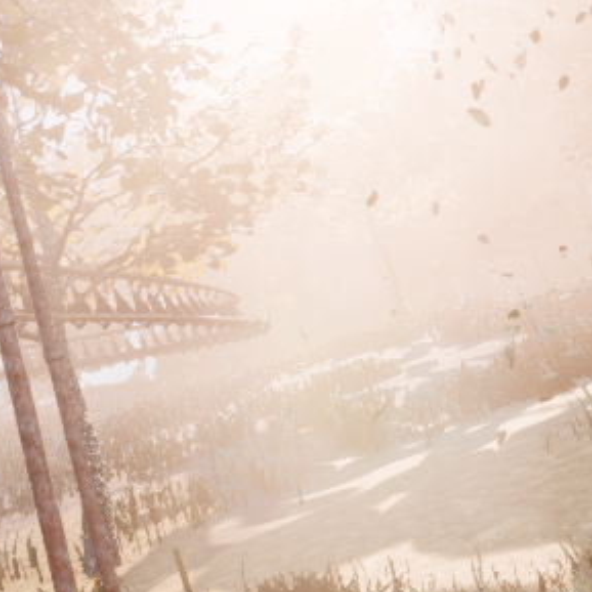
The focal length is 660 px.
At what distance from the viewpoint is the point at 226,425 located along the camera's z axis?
30000 mm

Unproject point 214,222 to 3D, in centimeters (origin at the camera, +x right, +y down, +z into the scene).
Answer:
(-253, -246, 2073)

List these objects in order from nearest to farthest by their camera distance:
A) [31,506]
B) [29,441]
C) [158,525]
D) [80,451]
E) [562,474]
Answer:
[29,441], [80,451], [562,474], [158,525], [31,506]

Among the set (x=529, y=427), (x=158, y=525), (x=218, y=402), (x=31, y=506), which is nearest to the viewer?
(x=529, y=427)

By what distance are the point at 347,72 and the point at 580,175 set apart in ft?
76.0

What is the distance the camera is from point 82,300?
19536 mm

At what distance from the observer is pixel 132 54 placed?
1557cm

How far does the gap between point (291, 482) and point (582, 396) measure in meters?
8.77

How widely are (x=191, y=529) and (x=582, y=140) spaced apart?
41.2 meters

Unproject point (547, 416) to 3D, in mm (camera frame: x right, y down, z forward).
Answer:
(5838, 2658, 15402)

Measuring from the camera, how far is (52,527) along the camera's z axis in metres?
5.60

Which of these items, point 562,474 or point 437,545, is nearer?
point 437,545

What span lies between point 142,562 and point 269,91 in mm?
13456

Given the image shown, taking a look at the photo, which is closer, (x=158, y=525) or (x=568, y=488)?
(x=568, y=488)

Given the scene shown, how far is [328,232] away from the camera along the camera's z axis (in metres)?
57.5

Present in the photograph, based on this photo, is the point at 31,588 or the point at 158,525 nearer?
the point at 31,588

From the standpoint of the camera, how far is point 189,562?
52.7ft

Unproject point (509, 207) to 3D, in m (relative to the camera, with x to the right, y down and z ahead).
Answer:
(18.37, -7.79, 54.77)

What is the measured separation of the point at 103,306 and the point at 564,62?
39.6m

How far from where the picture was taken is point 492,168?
176ft

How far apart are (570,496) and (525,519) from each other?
2.34 ft

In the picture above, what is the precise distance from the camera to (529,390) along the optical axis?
20325 mm

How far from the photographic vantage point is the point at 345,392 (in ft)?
101
